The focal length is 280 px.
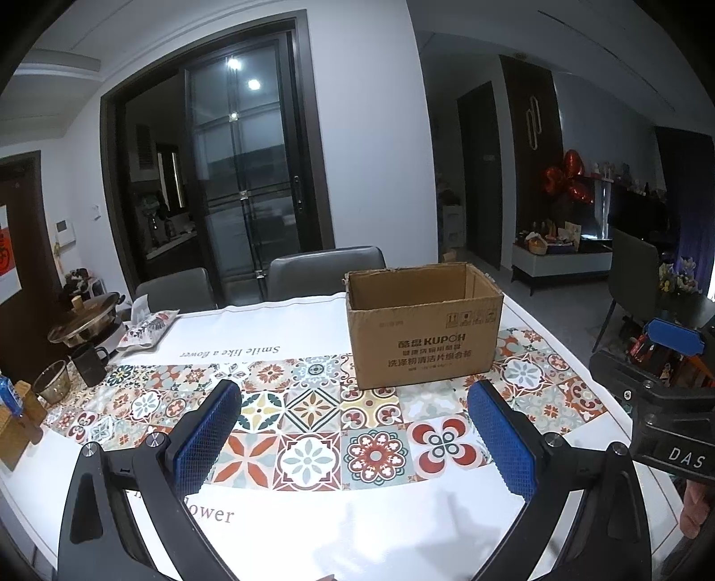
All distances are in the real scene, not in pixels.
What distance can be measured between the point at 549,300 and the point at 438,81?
3.007 meters

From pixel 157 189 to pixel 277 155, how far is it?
7.286 ft

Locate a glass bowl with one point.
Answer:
(52, 385)

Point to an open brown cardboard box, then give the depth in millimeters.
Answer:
[425, 333], 382 millimeters

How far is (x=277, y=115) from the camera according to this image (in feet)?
4.121

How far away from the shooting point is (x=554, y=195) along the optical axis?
1993 mm

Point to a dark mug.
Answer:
[90, 362]

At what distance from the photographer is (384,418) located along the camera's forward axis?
0.377 metres

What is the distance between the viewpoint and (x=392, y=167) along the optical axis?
4.372ft

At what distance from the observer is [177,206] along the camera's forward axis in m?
3.053

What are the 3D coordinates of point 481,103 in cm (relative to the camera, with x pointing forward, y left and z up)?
(217.9, -139.3, 219.2)

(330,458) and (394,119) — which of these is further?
(394,119)

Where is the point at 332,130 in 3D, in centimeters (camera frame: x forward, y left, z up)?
(122.9, 11.3, 90.5)

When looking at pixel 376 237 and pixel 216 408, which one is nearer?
pixel 216 408

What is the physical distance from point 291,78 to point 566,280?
111.15 inches

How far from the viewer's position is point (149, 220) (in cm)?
229.0

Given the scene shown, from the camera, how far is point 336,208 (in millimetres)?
1419

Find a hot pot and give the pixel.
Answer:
(87, 320)

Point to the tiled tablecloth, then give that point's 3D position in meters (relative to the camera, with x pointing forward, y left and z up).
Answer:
[313,416], at (0.395, 0.063, -0.173)

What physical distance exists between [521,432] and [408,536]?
25.1 cm

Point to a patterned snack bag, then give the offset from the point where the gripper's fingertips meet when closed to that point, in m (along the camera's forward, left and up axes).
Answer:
(145,331), offset (0.473, 0.581, -0.042)

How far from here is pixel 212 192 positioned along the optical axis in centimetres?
142.2

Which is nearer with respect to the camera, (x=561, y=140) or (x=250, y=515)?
(x=250, y=515)
